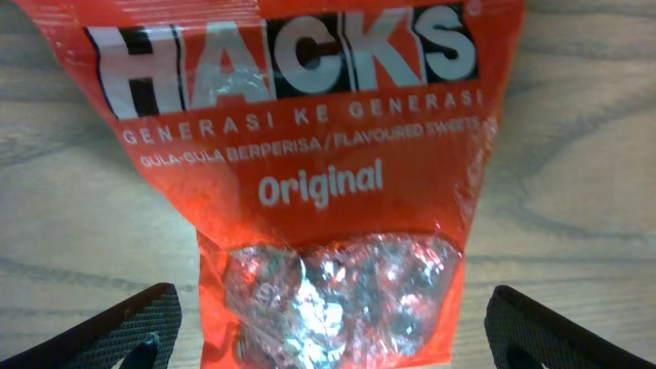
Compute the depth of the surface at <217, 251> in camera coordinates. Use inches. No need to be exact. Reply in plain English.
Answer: Seen from the camera, the surface at <217, 251> lies at a depth of 4 in.
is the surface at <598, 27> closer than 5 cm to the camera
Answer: no
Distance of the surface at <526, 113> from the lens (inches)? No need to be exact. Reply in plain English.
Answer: The z-distance from the camera to the surface at <526, 113> is 4 in.
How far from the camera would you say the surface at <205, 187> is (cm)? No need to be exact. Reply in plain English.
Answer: In this image, the depth of the surface at <205, 187> is roughly 8 cm.
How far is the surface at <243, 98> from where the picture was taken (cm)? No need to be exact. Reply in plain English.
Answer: The depth of the surface at <243, 98> is 7 cm.
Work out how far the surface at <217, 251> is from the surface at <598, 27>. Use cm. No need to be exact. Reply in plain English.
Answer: Measured point to point, the surface at <217, 251> and the surface at <598, 27> are 14 cm apart.
